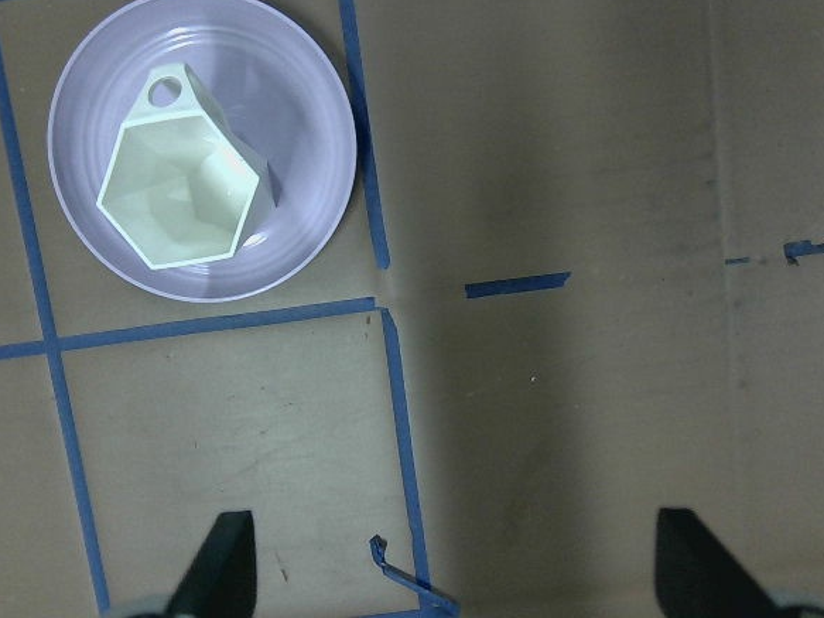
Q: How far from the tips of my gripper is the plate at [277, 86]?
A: Looks like 34.9 centimeters.
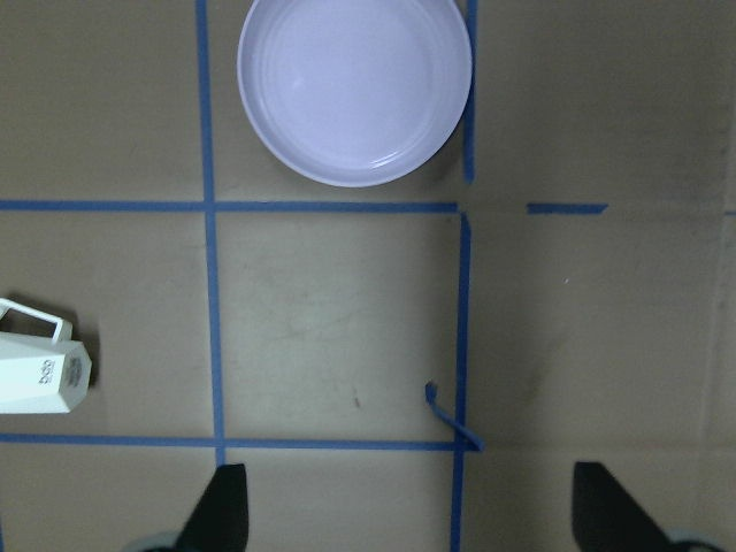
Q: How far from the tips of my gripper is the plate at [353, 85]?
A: Looks like 39.2 centimeters.
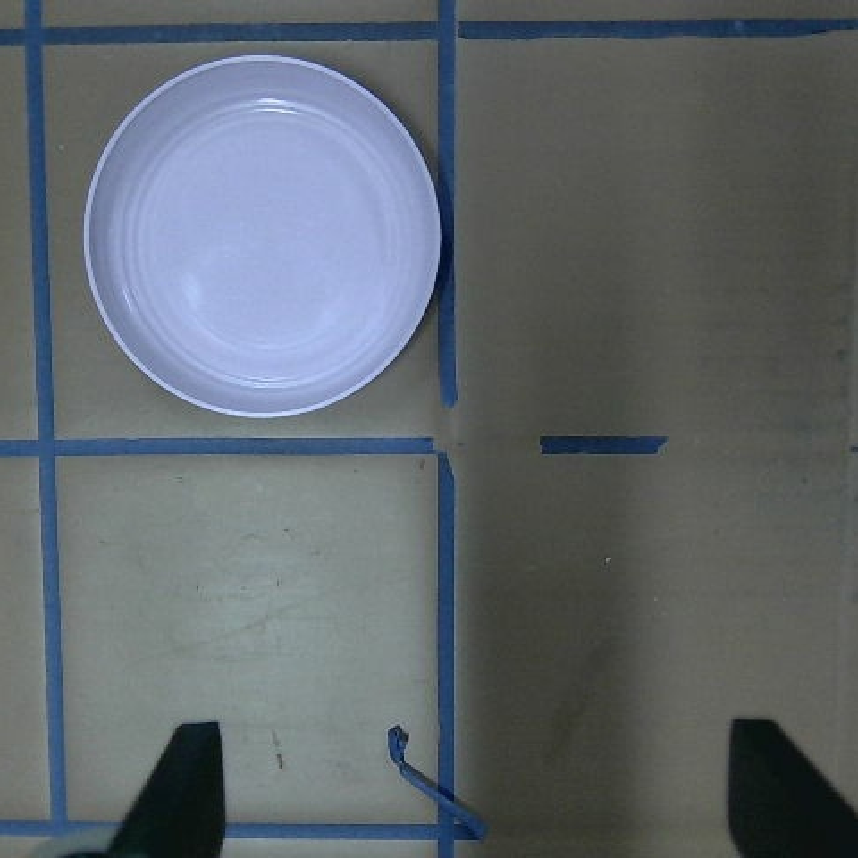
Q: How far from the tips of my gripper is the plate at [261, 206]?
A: Looks like 38.7 centimeters.
